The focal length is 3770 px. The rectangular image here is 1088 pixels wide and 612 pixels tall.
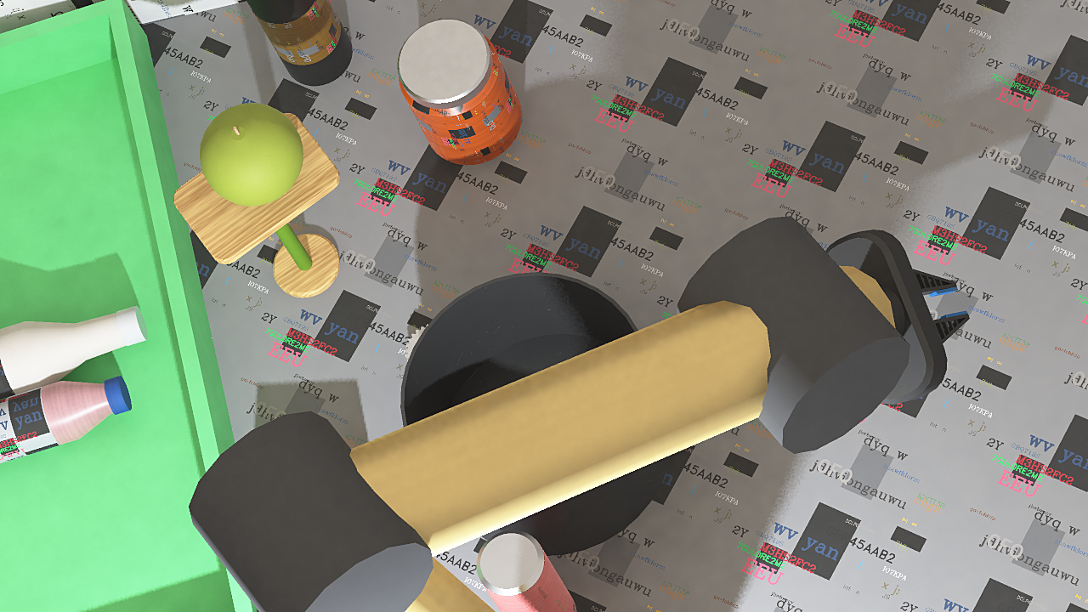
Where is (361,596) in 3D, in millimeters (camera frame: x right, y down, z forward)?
(-110, 176, 2280)

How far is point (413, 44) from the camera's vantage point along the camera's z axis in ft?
10.11

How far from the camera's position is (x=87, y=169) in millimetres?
3231

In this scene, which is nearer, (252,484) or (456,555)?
(252,484)

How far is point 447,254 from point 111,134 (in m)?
0.33

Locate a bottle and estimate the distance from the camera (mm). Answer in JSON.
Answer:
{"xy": [57, 415], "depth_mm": 3088}

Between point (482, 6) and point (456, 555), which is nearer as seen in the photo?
point (456, 555)

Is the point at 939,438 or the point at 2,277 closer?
the point at 939,438

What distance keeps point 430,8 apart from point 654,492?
49.9 cm

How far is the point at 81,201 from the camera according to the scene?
3219mm

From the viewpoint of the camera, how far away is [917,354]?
8.314ft

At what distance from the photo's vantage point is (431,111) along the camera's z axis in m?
3.07

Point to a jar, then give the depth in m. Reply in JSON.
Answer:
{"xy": [459, 92], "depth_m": 3.054}

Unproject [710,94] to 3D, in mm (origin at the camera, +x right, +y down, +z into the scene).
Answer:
(139, -176, 3139)

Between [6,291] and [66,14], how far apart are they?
0.24 m

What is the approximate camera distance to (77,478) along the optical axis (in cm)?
311.4

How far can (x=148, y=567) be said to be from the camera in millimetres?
3069

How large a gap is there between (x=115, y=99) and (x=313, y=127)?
18.3cm

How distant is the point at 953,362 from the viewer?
299.8cm
